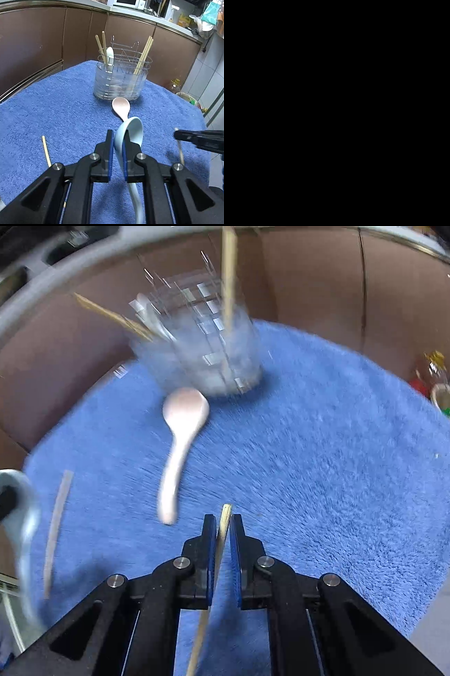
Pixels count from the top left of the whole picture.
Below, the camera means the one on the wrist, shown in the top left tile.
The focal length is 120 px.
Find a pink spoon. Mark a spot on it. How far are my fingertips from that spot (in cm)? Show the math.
Where the fingertips would meet: at (117, 132), depth ~ 13.1 cm
Pink spoon: at (121, 105), depth ~ 32.1 cm
Ahead = object depth - fingertip depth = 32.1 - 13.1 = 19.0 cm
Right of the fingertips ~ 0.9 cm
Down from the fingertips ~ -2.2 cm
Total distance = sqrt(ahead**2 + right**2 + down**2) = sqrt(19.0**2 + 0.9**2 + (-2.2)**2) = 19.1 cm
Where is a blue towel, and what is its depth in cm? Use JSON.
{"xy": [28, 110], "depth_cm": 24.7}
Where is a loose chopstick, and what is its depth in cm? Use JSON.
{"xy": [46, 151], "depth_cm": 18.6}
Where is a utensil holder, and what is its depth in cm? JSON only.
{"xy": [119, 81], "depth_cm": 30.9}
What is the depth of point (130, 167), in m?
0.072
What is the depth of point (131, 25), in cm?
92.7
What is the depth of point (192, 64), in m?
0.950
